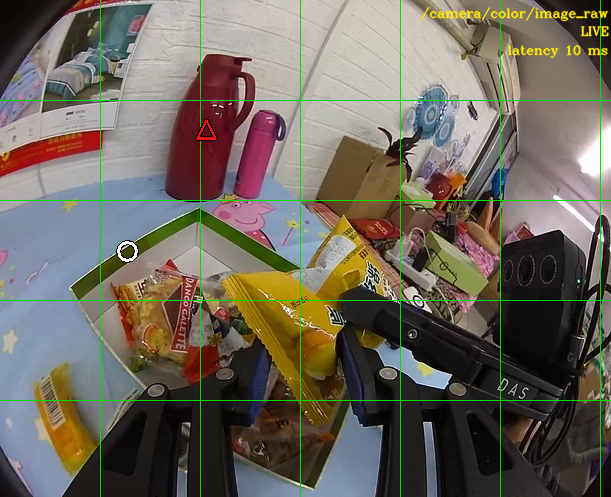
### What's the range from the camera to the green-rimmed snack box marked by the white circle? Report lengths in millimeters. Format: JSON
{"result_mm": 206}

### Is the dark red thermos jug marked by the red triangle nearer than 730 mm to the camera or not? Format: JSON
{"result": true}

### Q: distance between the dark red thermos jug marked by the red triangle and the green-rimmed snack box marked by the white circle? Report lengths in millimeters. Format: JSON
{"result_mm": 273}

